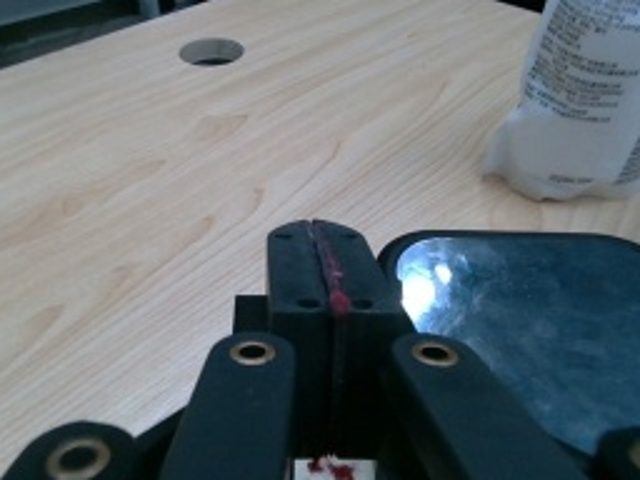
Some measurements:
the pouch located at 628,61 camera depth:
23.2 cm.
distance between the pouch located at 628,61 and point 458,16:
27.2 cm.
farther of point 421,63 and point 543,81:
Point 421,63.
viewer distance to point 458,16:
47.7 cm.
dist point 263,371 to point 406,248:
6.3 cm.
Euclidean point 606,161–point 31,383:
26.9 cm.
